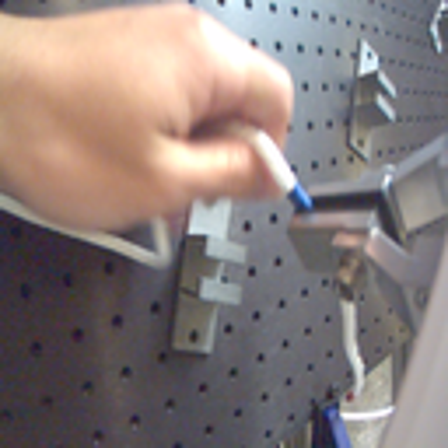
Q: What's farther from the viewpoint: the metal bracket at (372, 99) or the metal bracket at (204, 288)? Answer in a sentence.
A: As for the metal bracket at (372, 99) and the metal bracket at (204, 288), the farther away is the metal bracket at (372, 99).
